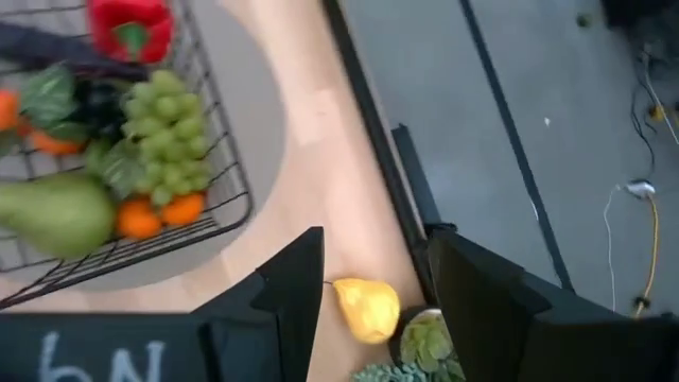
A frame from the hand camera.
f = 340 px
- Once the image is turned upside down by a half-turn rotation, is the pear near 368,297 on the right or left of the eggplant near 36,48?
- left
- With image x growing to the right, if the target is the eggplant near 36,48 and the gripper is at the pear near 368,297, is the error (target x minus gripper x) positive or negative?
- negative
